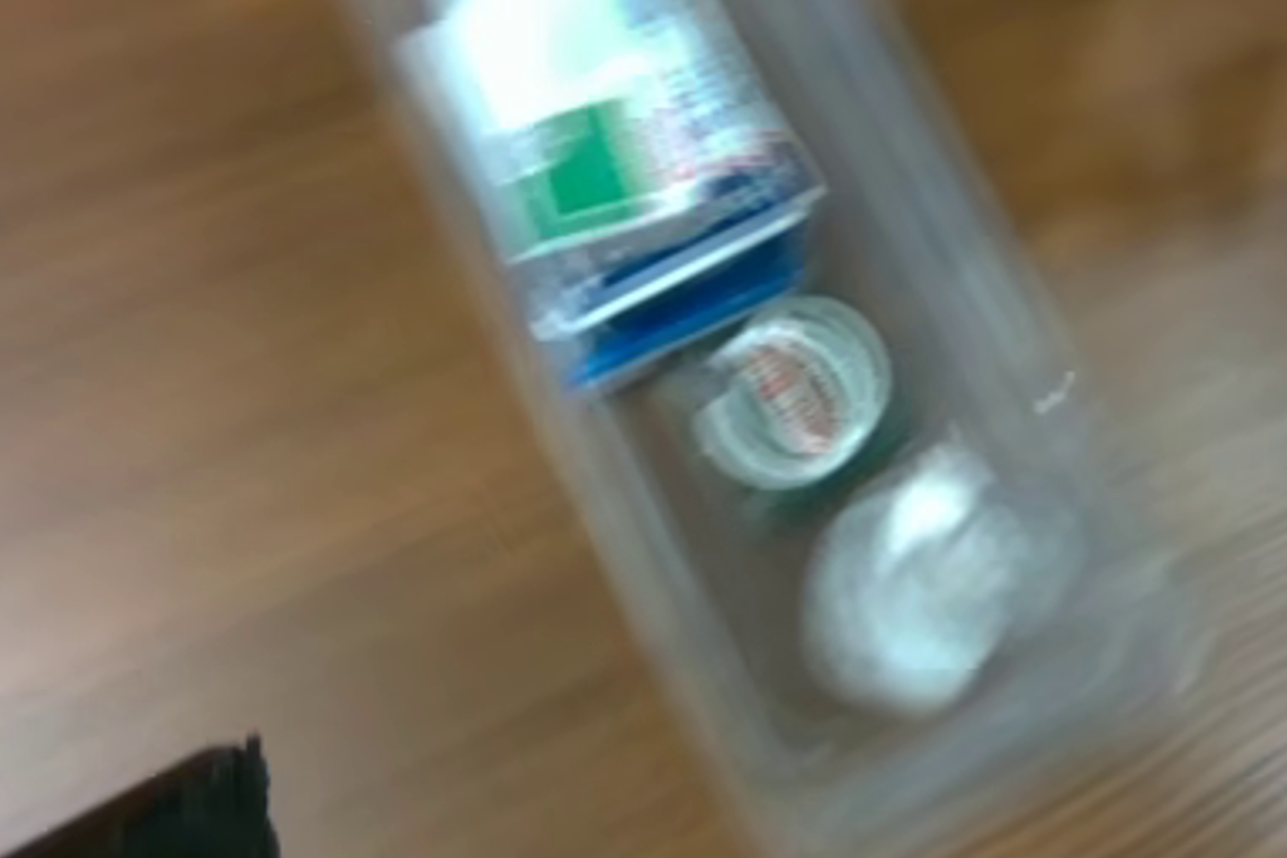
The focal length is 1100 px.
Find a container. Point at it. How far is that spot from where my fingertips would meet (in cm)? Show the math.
Where the fingertips would meet: at (796, 802), depth: about 9.5 cm
Container: at (859, 781), depth: about 37.3 cm
Forward = object depth - fingertip depth = 37.3 - 9.5 = 27.8 cm
Right of the fingertips: about 1.9 cm
Down from the fingertips: about 9.1 cm
Distance = sqrt(forward^2 + right^2 + down^2) = sqrt(27.8^2 + 1.9^2 + 9.1^2) = 29.3 cm
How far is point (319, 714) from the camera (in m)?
0.352
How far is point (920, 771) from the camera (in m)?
0.376
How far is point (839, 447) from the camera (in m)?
0.365
